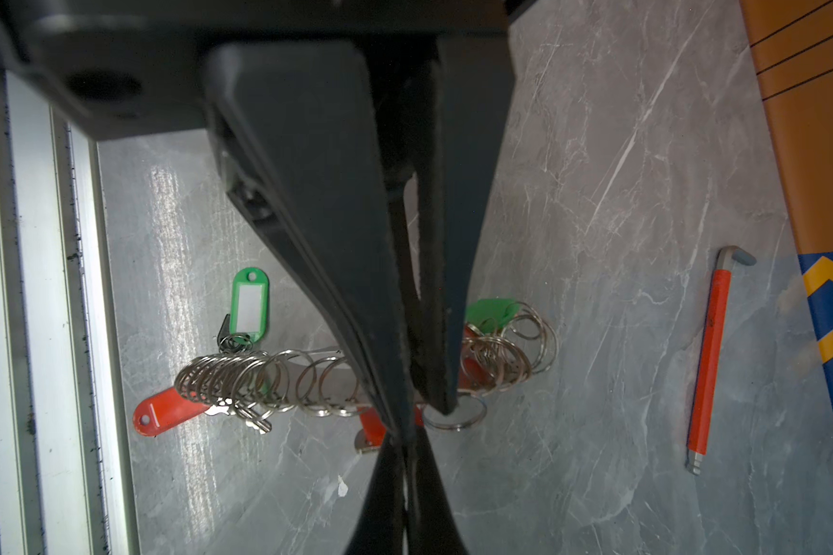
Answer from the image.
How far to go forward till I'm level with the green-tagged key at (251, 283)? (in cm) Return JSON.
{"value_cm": 13.1}
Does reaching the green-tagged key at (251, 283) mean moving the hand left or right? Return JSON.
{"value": "left"}
